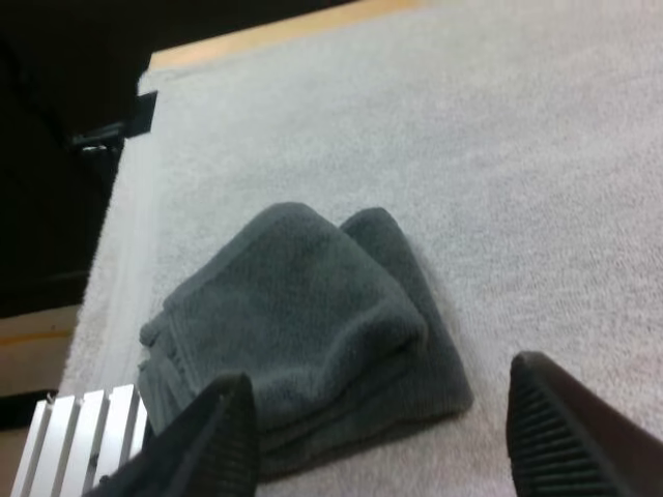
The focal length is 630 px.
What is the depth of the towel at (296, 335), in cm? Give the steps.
True size ≈ 15.1 cm
Endpoints: (141, 393), (426, 287)
Size in pixels = √((426 − 141)² + (393 − 287)²) = 304 px
Depth = focal length × true size ÷ size in pixels = 630 × 15.1 ÷ 304 = 31.3 cm
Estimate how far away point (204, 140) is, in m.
0.489
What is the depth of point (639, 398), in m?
0.269
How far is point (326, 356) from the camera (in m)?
0.287
